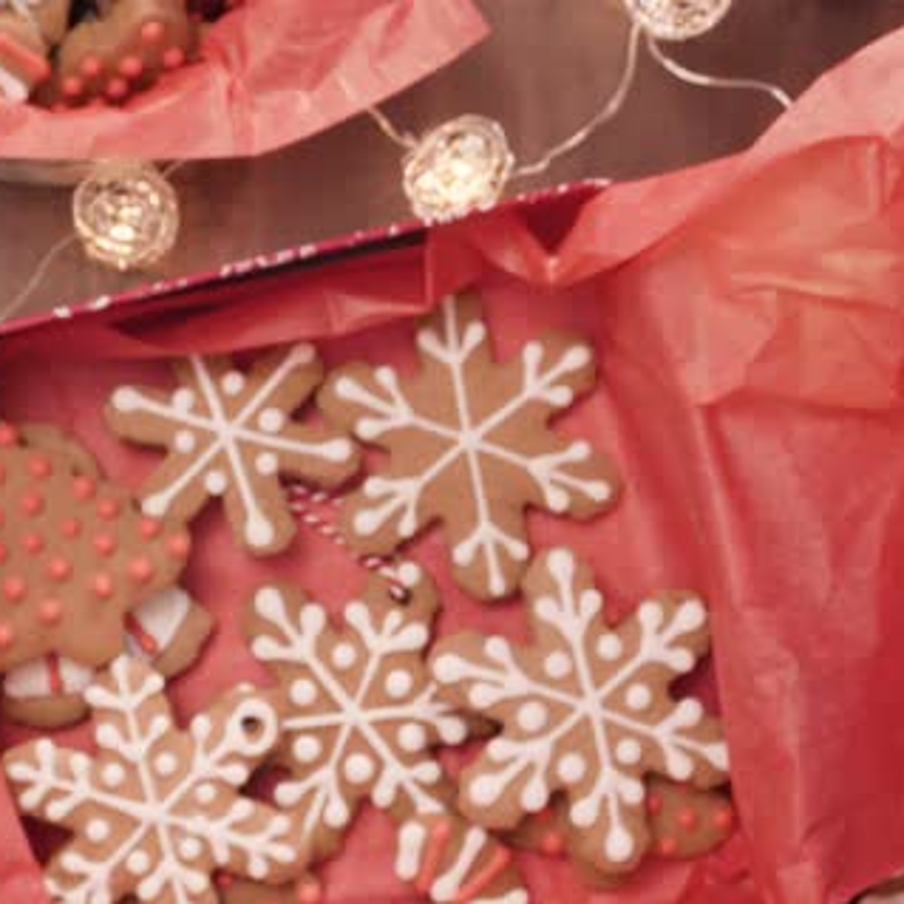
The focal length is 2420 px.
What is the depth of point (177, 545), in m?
0.642
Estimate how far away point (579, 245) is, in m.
0.620
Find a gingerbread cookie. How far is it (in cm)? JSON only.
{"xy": [585, 712], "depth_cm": 64.9}
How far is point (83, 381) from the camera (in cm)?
65.5
